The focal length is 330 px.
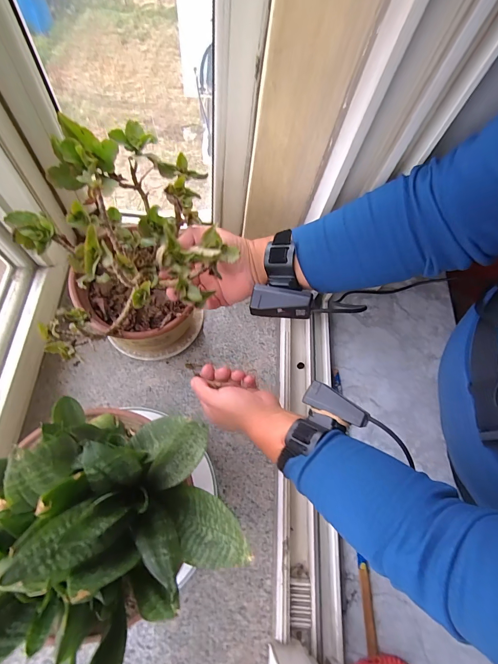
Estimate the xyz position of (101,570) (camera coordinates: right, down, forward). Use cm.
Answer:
(-10.8, 17.6, 23.1)

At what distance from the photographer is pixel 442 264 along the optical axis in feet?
1.080

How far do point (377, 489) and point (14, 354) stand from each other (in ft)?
1.688

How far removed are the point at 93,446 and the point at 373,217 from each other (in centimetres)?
32.9

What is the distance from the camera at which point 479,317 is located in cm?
32.1

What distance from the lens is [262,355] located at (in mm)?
590

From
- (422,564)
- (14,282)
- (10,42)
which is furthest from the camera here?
(14,282)

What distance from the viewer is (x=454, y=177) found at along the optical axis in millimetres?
274

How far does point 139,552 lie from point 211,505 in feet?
0.239

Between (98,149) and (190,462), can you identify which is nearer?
(190,462)

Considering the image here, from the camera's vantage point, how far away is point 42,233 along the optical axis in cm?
33.0

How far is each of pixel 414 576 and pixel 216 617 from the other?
0.338m

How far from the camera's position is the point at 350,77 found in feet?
1.074

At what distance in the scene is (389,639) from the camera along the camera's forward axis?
16.90 inches

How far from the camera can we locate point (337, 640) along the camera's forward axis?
415 mm

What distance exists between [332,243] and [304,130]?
0.448 feet

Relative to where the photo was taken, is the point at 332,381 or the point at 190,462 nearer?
the point at 190,462

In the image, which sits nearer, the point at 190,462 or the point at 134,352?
the point at 190,462

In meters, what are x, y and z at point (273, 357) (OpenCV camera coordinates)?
(0.044, 0.046, 0.590)

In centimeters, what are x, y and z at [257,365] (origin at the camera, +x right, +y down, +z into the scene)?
(1.4, 6.0, 58.2)

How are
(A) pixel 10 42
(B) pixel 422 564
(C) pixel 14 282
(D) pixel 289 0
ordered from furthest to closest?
(C) pixel 14 282, (A) pixel 10 42, (D) pixel 289 0, (B) pixel 422 564

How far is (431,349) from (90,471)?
59.2cm

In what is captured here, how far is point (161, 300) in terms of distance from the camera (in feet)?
1.593
